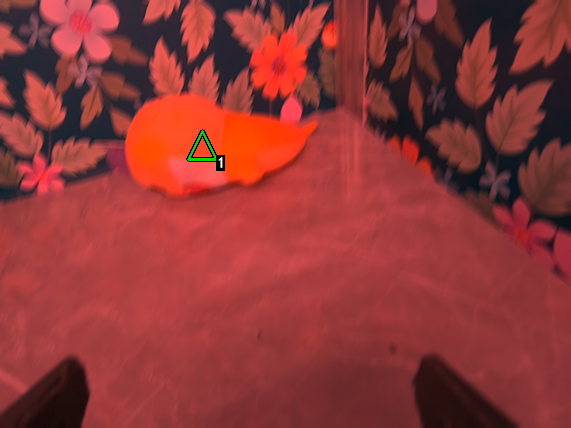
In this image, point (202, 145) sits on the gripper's left.
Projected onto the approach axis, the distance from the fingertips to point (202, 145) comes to 24.3cm.
